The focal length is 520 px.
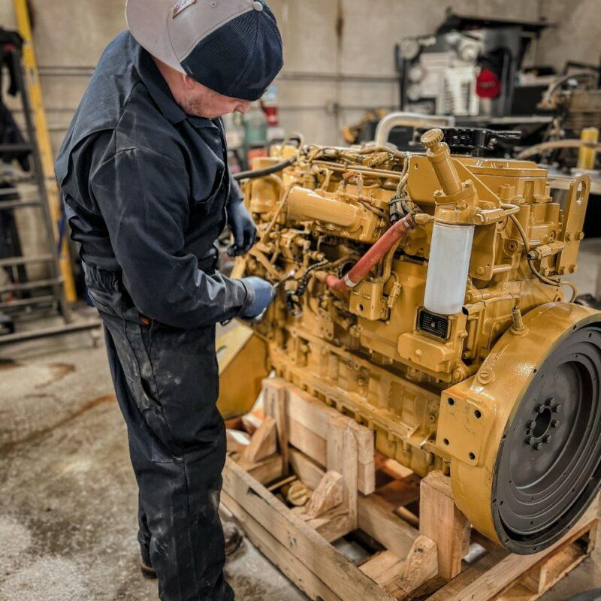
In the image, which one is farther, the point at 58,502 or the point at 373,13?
the point at 373,13

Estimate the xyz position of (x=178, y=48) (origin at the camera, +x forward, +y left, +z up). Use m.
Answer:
(1.24, 0.29, 0.60)

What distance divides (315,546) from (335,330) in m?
0.83

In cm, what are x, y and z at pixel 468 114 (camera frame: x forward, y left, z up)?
(775, -251, 278)

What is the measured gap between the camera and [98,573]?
2080 mm

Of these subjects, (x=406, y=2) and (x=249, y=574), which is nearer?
(x=249, y=574)

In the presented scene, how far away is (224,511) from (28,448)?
1287 mm

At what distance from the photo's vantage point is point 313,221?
1.97 m

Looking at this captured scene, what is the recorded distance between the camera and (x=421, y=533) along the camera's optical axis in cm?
179

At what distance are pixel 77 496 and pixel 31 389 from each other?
1361 mm

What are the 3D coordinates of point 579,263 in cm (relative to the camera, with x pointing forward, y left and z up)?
(652, -350, 47)

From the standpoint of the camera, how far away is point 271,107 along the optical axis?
675 centimetres

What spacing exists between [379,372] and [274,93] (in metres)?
5.73

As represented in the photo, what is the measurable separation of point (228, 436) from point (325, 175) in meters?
1.42

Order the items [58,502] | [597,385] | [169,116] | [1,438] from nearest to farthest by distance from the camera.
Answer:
[169,116]
[597,385]
[58,502]
[1,438]

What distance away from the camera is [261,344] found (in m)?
2.60

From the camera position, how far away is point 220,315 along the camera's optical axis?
1.53 meters

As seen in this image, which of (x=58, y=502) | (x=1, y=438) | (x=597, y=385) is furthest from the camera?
(x=1, y=438)

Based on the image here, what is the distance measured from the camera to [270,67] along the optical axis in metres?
1.32

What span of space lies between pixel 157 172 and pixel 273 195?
3.67 ft

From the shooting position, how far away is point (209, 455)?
1.69 metres

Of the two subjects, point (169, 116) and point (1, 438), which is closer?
point (169, 116)

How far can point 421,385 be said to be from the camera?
1850 mm
